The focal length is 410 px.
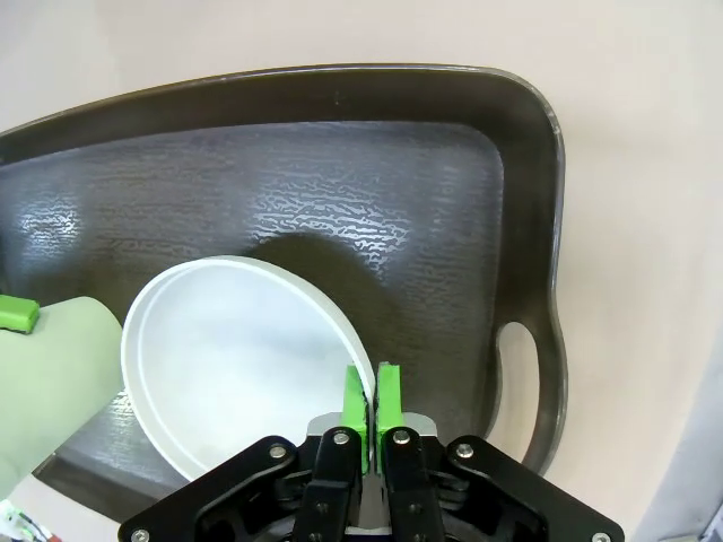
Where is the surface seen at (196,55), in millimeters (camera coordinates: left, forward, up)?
(87, 174, 114)

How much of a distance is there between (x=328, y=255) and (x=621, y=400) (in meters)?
0.171

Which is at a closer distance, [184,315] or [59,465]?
[184,315]

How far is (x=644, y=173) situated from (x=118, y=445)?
0.365 metres

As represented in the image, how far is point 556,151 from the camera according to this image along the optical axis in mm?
136

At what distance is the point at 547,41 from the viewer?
0.150 m

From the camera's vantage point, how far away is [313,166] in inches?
6.98

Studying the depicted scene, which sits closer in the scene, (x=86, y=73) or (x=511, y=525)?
(x=511, y=525)

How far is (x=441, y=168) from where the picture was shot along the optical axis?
17.0 cm

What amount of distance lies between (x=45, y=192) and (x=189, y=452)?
0.616ft

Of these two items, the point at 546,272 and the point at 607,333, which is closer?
the point at 546,272

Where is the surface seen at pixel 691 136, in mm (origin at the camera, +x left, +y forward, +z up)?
(-159, 146, 70)

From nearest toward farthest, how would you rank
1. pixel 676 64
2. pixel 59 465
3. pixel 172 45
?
pixel 676 64 < pixel 172 45 < pixel 59 465

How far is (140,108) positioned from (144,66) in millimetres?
40

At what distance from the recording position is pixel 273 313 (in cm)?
17.6

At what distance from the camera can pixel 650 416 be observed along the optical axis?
182 mm

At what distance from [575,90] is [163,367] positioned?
0.233 meters

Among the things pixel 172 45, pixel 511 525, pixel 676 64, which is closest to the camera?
pixel 511 525

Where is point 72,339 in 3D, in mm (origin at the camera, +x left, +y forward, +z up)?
(156, 177, -32)

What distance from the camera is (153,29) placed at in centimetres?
17.3

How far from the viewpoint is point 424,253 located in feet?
0.587

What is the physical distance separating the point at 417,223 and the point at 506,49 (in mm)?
90

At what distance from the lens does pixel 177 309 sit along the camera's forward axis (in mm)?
175
